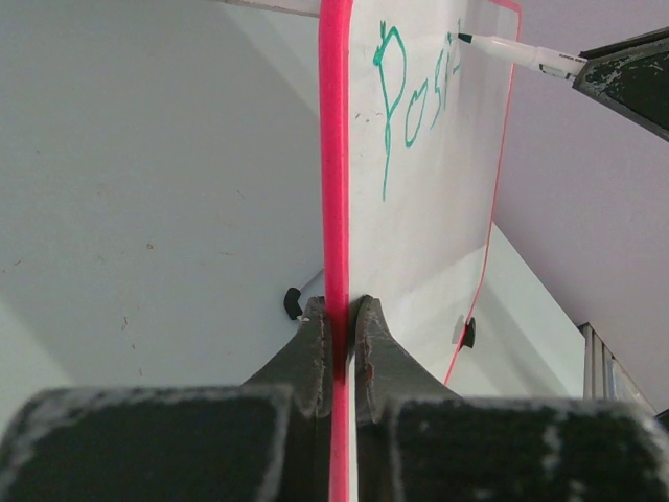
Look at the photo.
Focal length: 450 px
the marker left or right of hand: right
